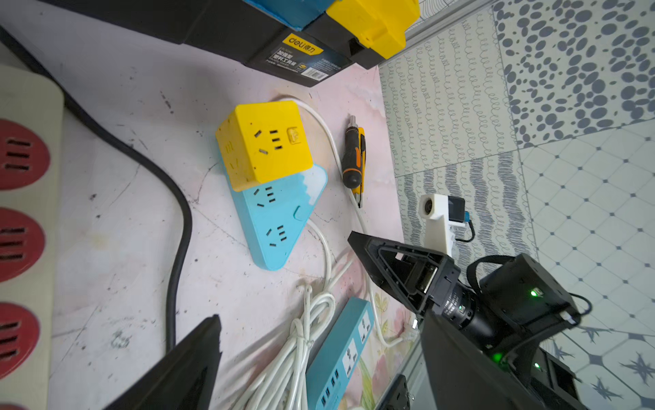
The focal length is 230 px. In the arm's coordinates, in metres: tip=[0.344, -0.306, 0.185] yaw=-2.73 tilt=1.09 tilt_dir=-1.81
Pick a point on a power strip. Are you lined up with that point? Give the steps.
Power strip: pixel (328, 374)
Where the gripper would land, going straight down: (178, 303)
Error right in the image ~ 0.169 m
Error up in the image ~ -0.086 m
Image right, in the arm's axes = (cos(yaw), sin(yaw)) = (cos(-2.73), sin(-2.73)) = (-0.916, -0.400)
Image up, in the arm's axes = (-sin(yaw), cos(yaw)) = (0.400, -0.916)
Move = error right * image right + error up * image up = 0.169 * (-0.916, -0.400) + (-0.086) * (0.400, -0.916) = (-0.189, 0.011) m
New position = tip + move = (0.344, -0.306) + (-0.189, 0.011) = (0.155, -0.295) m
Distance to move = sqrt((-0.189)**2 + 0.011**2) = 0.189 m
Lined up (within 0.02 m)? 0.189 >= 0.02, so no
